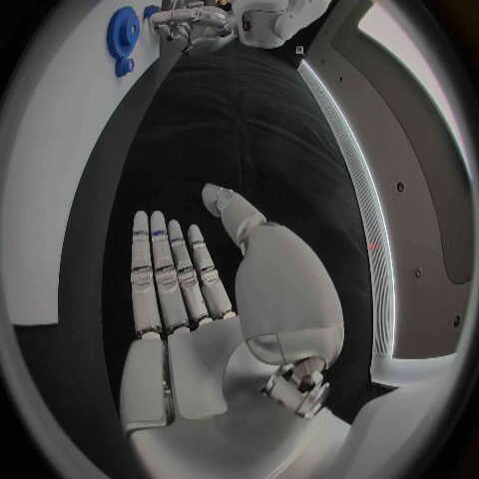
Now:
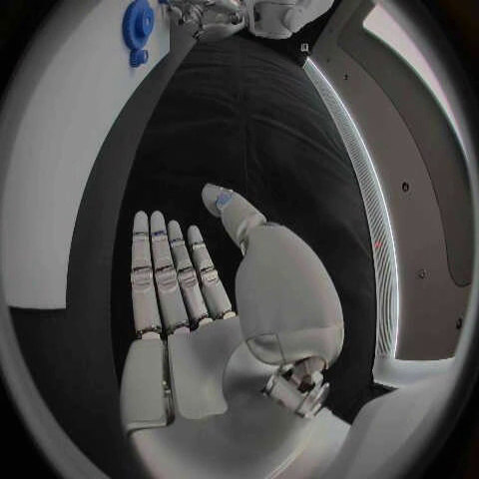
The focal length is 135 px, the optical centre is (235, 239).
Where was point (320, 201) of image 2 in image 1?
[315, 202]
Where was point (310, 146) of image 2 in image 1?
[305, 148]
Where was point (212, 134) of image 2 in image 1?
[205, 137]
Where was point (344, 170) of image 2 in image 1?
[339, 171]
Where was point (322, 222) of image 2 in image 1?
[317, 223]
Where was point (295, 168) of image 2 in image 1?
[290, 170]
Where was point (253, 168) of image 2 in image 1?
[247, 171]
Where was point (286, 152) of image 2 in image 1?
[281, 154]
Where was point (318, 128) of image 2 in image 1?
[312, 129]
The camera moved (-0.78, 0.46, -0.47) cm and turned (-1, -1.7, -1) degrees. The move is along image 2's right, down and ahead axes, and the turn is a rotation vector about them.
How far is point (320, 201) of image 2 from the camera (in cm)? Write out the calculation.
Same point in image 1: (315, 202)
Lens distortion: too large to triangulate
Estimated depth ≈ 81.7 cm
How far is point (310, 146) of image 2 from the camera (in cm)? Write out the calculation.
Same point in image 1: (305, 148)
Lens distortion: too large to triangulate
Estimated depth ≈ 90.6 cm
